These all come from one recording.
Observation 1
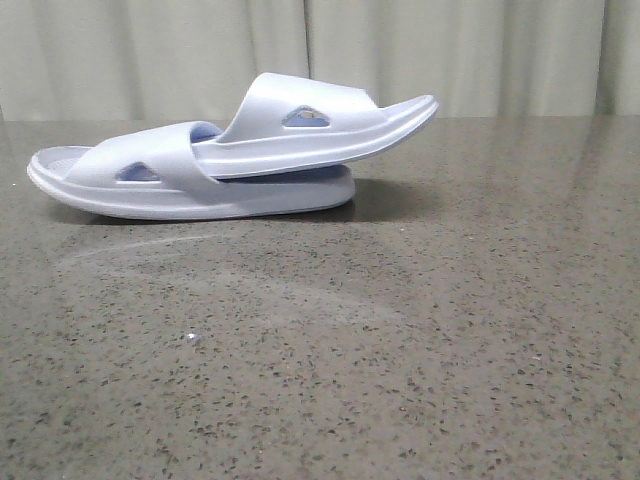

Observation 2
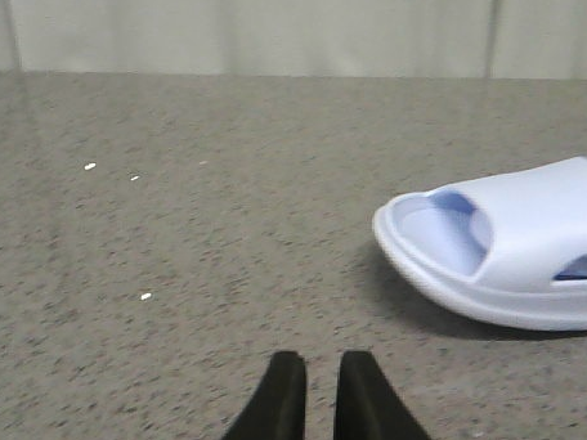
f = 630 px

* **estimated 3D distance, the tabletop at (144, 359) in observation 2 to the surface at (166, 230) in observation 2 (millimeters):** 103
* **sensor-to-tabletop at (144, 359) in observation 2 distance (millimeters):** 278
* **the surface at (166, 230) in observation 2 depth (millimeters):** 365
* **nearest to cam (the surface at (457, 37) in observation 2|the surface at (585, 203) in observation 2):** surface at (585, 203) in observation 2
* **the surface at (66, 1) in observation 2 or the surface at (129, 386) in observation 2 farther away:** surface at (66, 1) in observation 2
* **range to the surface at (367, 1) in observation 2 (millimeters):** 585
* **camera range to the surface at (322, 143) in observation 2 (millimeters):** 478
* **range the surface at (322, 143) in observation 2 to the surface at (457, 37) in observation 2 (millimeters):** 224
